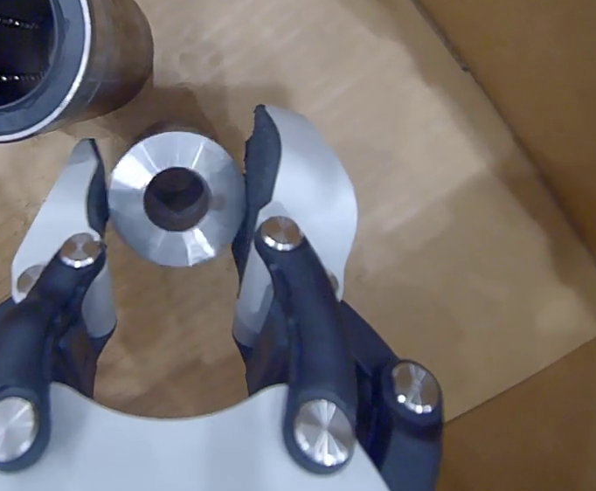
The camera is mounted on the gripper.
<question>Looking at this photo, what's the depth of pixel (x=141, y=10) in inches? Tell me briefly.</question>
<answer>Close to 5.0 inches.</answer>
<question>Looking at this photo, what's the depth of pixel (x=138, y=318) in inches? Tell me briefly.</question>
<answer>Close to 6.8 inches.</answer>
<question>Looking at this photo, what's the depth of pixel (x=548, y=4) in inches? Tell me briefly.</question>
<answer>Close to 3.8 inches.</answer>
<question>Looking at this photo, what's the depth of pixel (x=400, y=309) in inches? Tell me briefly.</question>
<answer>Close to 7.2 inches.</answer>
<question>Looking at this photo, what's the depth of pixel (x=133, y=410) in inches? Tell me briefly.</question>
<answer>Close to 7.5 inches.</answer>
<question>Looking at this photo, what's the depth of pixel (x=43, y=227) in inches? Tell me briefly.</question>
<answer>Close to 3.4 inches.</answer>
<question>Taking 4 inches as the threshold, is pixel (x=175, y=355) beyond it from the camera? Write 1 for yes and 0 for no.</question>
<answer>1</answer>
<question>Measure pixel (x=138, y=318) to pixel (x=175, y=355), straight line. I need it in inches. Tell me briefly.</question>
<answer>Around 0.9 inches.</answer>
